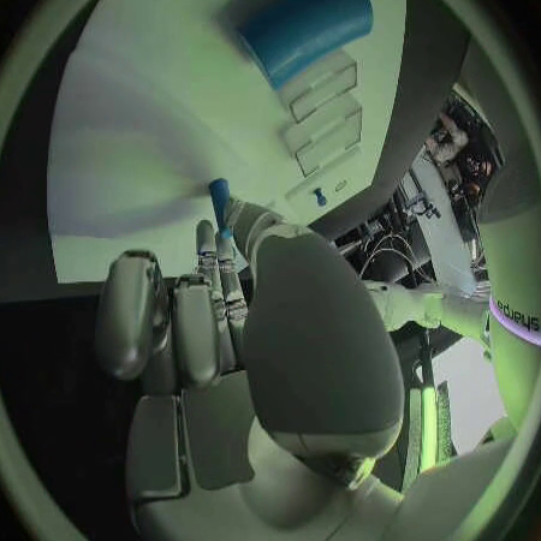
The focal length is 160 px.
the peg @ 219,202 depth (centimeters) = 12
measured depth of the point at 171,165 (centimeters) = 10
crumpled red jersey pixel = Crumpled red jersey not found.
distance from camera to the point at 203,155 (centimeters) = 10
